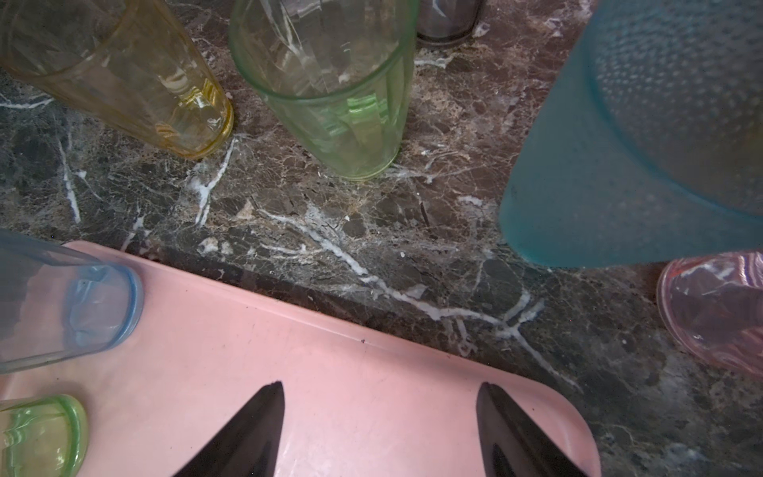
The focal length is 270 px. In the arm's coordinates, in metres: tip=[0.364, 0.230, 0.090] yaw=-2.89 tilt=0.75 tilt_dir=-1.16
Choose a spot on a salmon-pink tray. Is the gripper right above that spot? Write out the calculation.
Salmon-pink tray: pixel (380, 416)
Where the gripper would land: (393, 368)
Gap right in the image: about -0.008 m
Gap up in the image: about -0.025 m
Image right, in the arm's axes = (cos(yaw), sin(yaw)) = (cos(-2.89), sin(-2.89)) = (-0.969, -0.249)
Image up, in the arm's axes = (-sin(yaw), cos(yaw)) = (0.249, -0.969)
Move = gap right * image right + gap up * image up = -0.008 * (-0.969, -0.249) + (-0.025) * (0.249, -0.969) = (0.002, 0.026) m
Target = tip + move = (0.364, 0.230) + (0.002, 0.026) = (0.366, 0.256) m
Length of the move = sqrt(0.002^2 + 0.026^2) = 0.026 m
Lined up (within 0.02 m)? 0.026 >= 0.02, so no
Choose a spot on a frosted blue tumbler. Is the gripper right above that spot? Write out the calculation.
Frosted blue tumbler: pixel (70, 299)
Where the gripper would land: (393, 368)
Gap right in the image: about -0.179 m
Gap up in the image: about 0.039 m
Image right, in the arm's axes = (cos(yaw), sin(yaw)) = (cos(-2.89), sin(-2.89)) = (-0.969, -0.249)
Image up, in the arm's axes = (-sin(yaw), cos(yaw)) = (0.249, -0.969)
Move = gap right * image right + gap up * image up = -0.179 * (-0.969, -0.249) + 0.039 * (0.249, -0.969) = (0.183, 0.007) m
Target = tip + move = (0.364, 0.230) + (0.183, 0.007) = (0.547, 0.237) m
Length of the move = sqrt(0.183^2 + 0.007^2) = 0.183 m
Lined up (within 0.02 m)? 0.183 >= 0.02, so no
